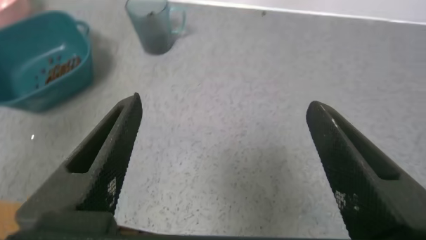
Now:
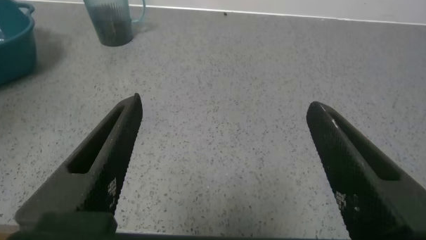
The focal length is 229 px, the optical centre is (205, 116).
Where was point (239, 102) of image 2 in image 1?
[265, 127]
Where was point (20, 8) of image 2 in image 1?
[78, 26]
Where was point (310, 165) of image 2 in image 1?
[318, 197]
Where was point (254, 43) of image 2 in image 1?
[289, 55]
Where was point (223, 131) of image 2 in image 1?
[248, 157]
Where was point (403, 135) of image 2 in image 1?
[416, 176]
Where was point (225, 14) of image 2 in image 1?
[263, 13]
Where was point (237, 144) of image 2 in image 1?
[258, 172]
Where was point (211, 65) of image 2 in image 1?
[243, 82]
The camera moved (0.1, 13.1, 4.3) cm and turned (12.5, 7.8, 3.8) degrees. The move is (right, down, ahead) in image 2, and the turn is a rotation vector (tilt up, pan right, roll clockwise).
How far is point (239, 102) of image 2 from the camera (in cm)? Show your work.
Same point in image 1: (265, 127)
Lens distortion: small
Corrected for the turn = (265, 127) rotated by (-12.5, -7.8, -3.8) degrees = (236, 174)
Parallax in y = 174 - 102 = 72 px
Pixels from centre = 174 - 116 = 58 px
Depth = (focal length · move down - pixels from centre · move ahead) / parallax = (229 · 13.1 - 58 · 4.3) / 72 = (2999.9 - 249.4) / 72 = 2750.5 / 72 = 38.2 cm
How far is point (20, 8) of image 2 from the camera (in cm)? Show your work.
Same point in image 1: (78, 26)
Lens distortion: small
Corrected for the turn = (78, 26) rotated by (-12.5, -7.8, -3.8) degrees = (38, 84)
Parallax in y = 84 - 8 = 76 px
Pixels from centre = 84 - 116 = -32 px
Depth = (focal length · move down - pixels from centre · move ahead) / parallax = (229 · 13.1 - (-32) · 4.3) / 76 = (2999.9 - (-137.6)) / 76 = 3137.5 / 76 = 41.3 cm
